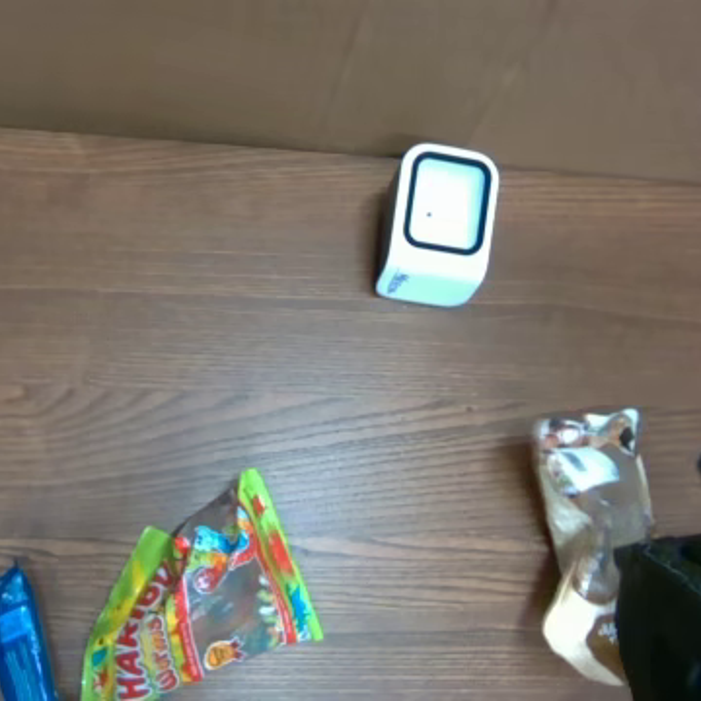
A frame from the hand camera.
[request] Would swinging the camera left bring the snack pouch at pixel [209, 602] closer to the middle of the image?
[reply] yes
[request] Sweeping the white barcode scanner at pixel [446, 184] closer to the snack pouch at pixel [209, 602]: fingers go on which side of the white barcode scanner at pixel [446, 184], left or right, in the camera view?
[reply] right
